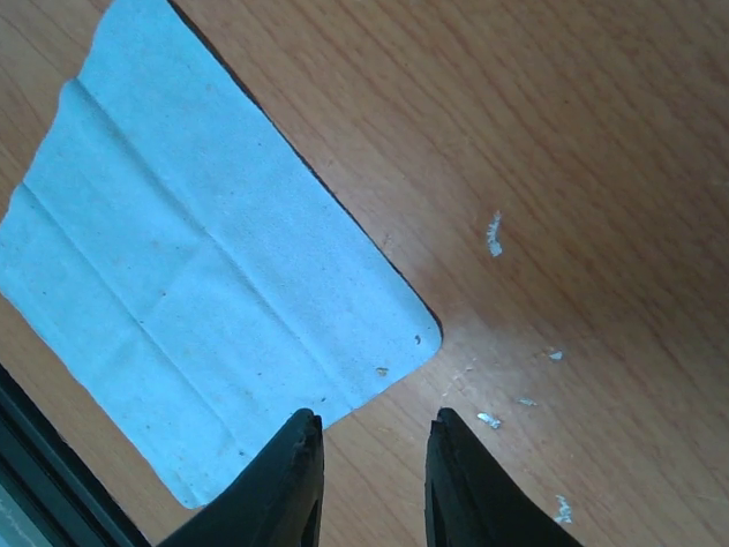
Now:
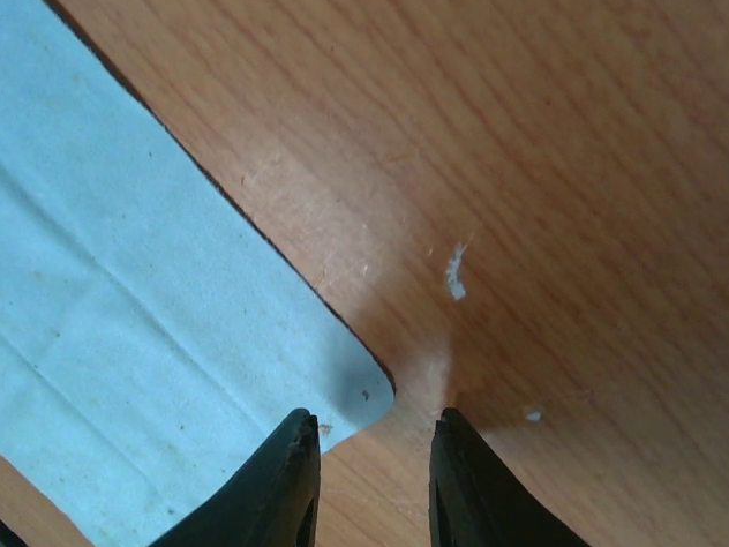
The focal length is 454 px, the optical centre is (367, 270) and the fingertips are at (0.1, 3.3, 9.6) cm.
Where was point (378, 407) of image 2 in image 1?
[428, 351]
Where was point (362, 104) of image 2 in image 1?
[426, 105]
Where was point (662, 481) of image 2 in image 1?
[663, 412]
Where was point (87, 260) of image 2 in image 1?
[197, 229]
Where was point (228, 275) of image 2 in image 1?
[312, 239]
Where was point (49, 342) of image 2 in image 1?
[155, 300]
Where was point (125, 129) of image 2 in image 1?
[241, 125]
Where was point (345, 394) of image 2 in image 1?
[400, 339]
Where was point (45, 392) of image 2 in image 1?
[146, 346]
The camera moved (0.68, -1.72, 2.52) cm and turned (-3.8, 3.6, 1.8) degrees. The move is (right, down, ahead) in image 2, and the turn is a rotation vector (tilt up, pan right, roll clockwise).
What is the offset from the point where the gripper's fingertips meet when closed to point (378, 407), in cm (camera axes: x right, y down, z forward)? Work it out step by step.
Match in image 1: (428, 351)
Lens distortion: small
Corrected for the turn = (428, 351) rotated by (3.8, -3.6, -1.8) degrees = (401, 318)
Shift in y = 318 − 407 = -89 px
Pixels from centre = 318 − 270 = 48 px
Depth = (focal length × move down − pixels from centre × move ahead) / shift = (454 × (-1.72) − 48 × 2.52) / (-89) = (-780.88 − 120.96) / (-89) = -901.84 / (-89) = 10.1 cm
Right of the camera = (x − centre x) × depth / focal length = (378 − 367) × 10.1 / 454 = 0.2 cm
Down from the camera = (y − centre y) × depth / focal length = (407 − 270) × 10.1 / 454 = 3.0 cm
Offset = (right, down, depth) − fingertips = (0.2, 3.0, 10.1) − (0.1, 3.3, 9.6) = (0.1, -0.3, 0.5) cm
Between the fingers? maybe
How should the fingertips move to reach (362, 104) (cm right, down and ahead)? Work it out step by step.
Match in image 1: (426, 105)
Lens distortion: small
Corrected for the turn = (426, 105) rotated by (3.8, -3.6, -1.8) degrees = (393, 70)
Shift in y = 70 − 104 = -34 px
Pixels from centre = 70 − 270 = -200 px
Depth = (focal length × move down − pixels from centre × move ahead) / shift = (454 × (-1.72) − (-200) × 2.52) / (-34) = (-780.88 − (-504)) / (-34) = -276.88 / (-34) = 8.1 cm
Right of the camera = (x − centre x) × depth / focal length = (362 − 367) × 8.1 / 454 = -0.1 cm
Down from the camera = (y − centre y) × depth / focal length = (104 − 270) × 8.1 / 454 = -3.0 cm
Offset = (right, down, depth) − fingertips = (-0.1, -3.0, 8.1) − (0.1, 3.3, 9.6) = (-0.2, -6.3, -1.5) cm
Between the fingers? no
